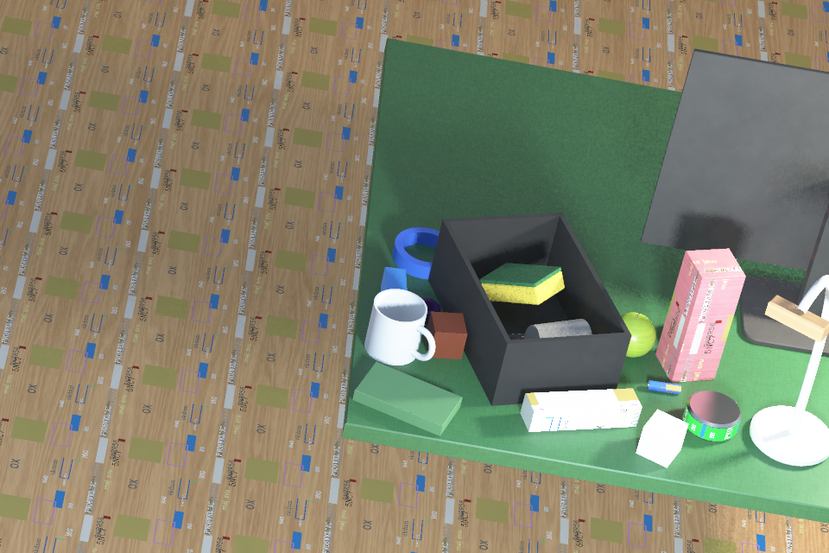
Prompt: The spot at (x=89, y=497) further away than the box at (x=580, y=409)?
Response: yep

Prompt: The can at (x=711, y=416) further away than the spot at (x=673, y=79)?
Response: nope

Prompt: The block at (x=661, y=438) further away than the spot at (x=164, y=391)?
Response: nope

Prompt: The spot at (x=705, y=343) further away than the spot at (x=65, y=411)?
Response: nope

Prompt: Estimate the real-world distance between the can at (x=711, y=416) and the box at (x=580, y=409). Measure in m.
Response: 0.21

